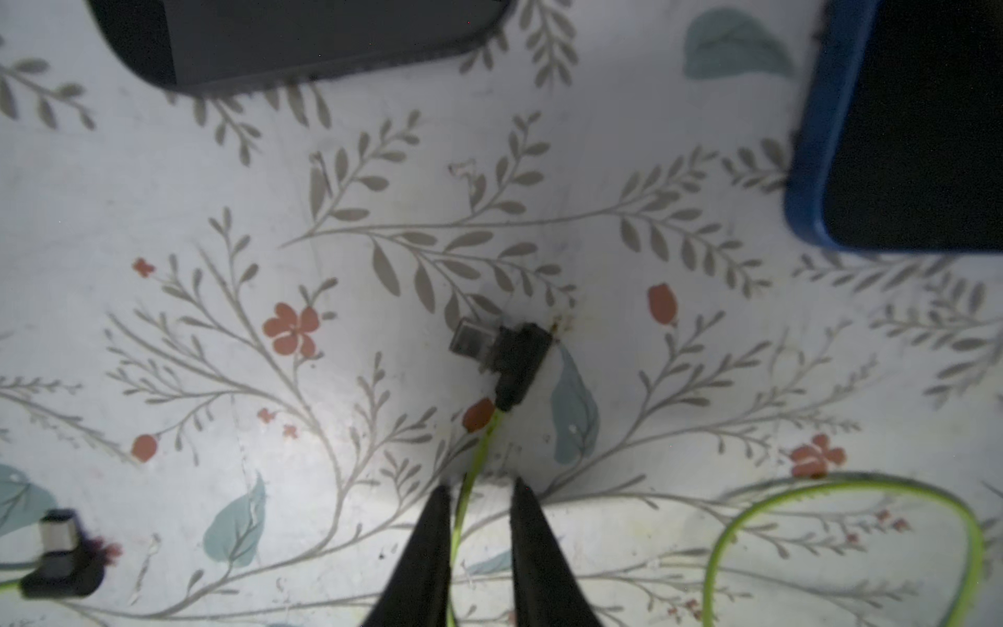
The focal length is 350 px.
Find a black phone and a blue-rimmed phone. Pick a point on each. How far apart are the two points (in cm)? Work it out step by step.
Black phone: at (298, 38), depth ≈ 6.0 cm
Blue-rimmed phone: at (894, 125), depth ≈ 6.6 cm
Offset in the image plane ≈ 11.0 cm
Depth offset = 6.6 - 6.0 = 0.6 cm
Distance = √(offset in the image plane² + depth offset²) = √(11.0² + 0.6²) = 11.0 cm
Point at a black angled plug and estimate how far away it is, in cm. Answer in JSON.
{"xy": [505, 352], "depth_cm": 8.2}
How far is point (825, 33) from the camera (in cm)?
6.7
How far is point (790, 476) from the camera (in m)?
0.097
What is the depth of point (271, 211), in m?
0.073
